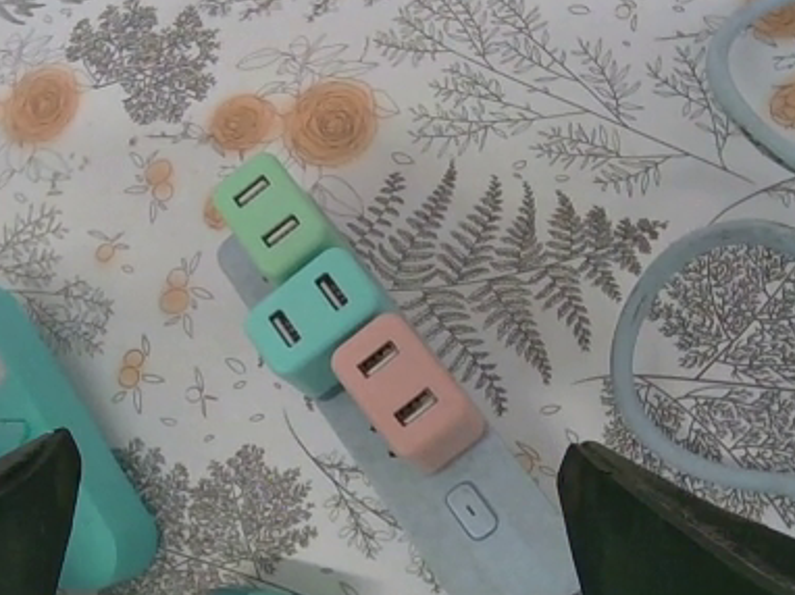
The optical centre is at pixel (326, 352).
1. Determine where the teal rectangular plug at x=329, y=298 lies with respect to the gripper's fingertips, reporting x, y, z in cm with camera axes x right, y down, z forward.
(0.3, -3.5, 9.7)
